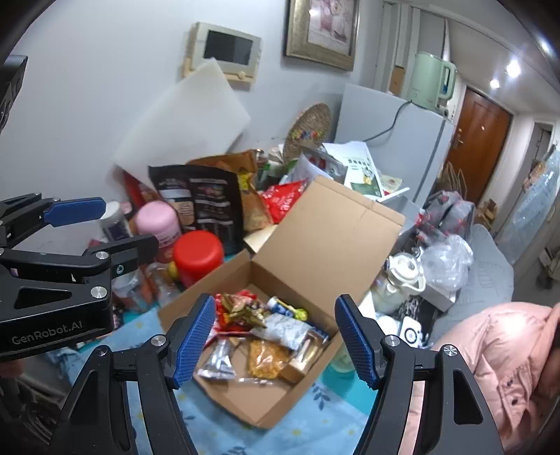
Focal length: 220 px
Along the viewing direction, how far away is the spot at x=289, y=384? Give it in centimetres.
34.6
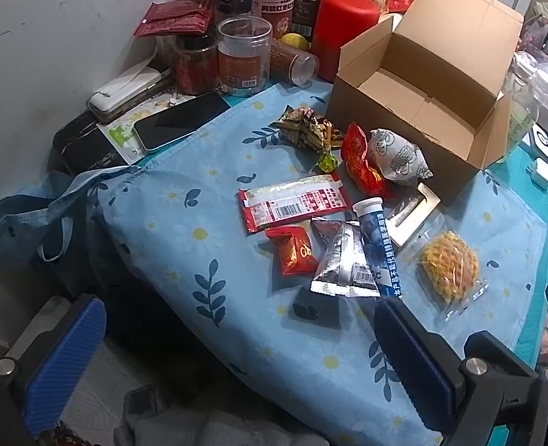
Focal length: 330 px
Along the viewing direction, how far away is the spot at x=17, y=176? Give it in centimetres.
42.1
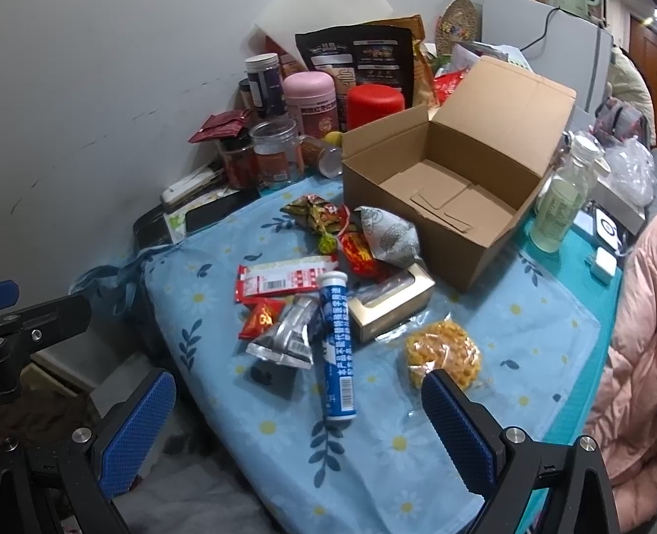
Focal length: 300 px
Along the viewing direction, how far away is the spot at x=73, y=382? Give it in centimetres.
61.8
